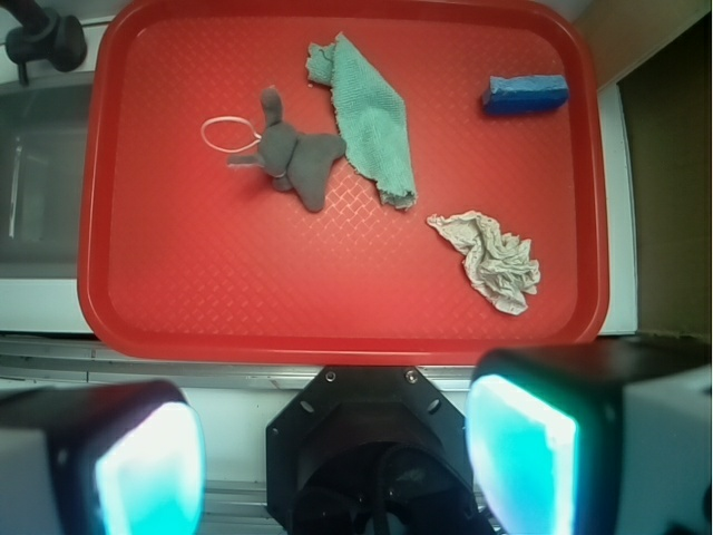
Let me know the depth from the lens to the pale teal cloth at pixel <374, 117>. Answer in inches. 11.4 inches
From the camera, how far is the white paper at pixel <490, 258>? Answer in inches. 10.8 inches
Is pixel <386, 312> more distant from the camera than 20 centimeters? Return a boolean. True
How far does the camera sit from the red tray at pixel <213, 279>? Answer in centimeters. 29.1 centimeters
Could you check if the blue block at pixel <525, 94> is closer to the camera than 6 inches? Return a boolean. False
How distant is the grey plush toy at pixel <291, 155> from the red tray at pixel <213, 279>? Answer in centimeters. 11.4 centimeters
